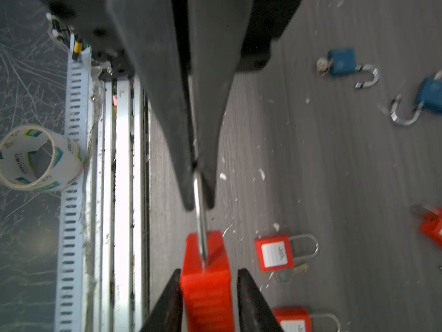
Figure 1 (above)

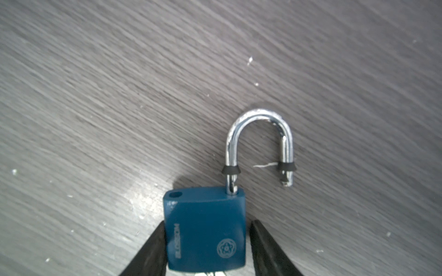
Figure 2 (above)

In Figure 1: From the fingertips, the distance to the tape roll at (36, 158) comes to 14.1 in.
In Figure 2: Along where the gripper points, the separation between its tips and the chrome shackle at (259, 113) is 0.8 in.
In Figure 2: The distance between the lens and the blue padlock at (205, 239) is 3.1 in.
